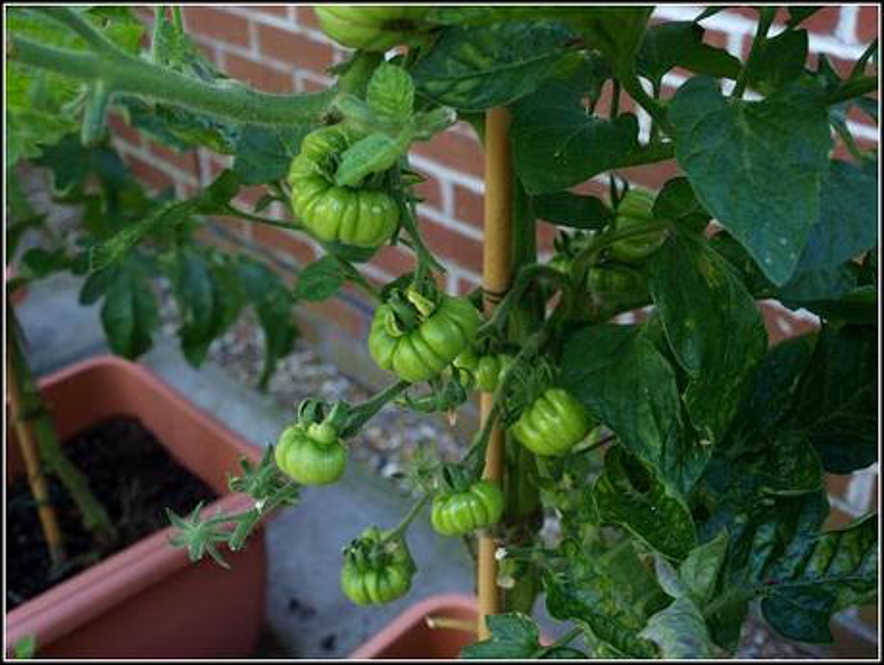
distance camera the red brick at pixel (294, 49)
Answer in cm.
240.4

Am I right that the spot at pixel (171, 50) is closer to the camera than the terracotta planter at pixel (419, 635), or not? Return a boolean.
true

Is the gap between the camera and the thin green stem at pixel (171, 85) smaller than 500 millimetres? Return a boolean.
false

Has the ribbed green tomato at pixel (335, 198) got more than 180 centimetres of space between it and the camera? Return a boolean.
false

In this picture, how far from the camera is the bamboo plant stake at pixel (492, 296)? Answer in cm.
112.3

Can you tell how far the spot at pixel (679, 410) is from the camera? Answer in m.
1.032

